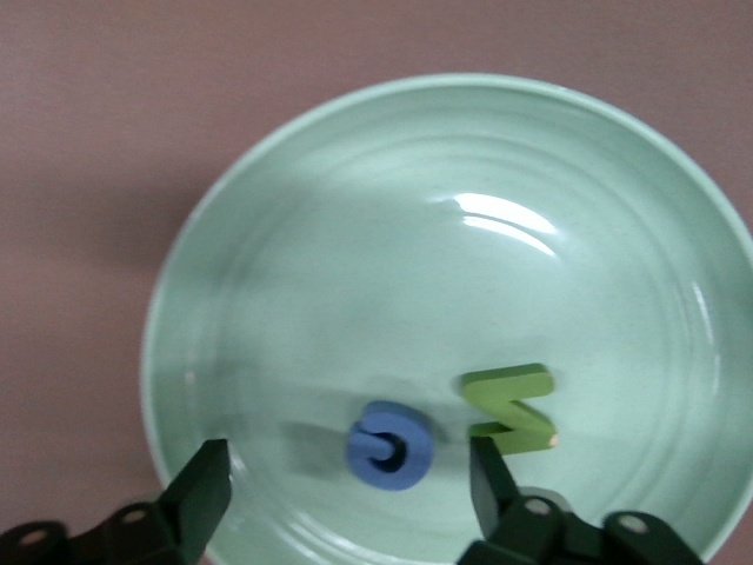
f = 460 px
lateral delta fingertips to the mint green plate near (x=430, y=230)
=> It's 2.8 cm right.
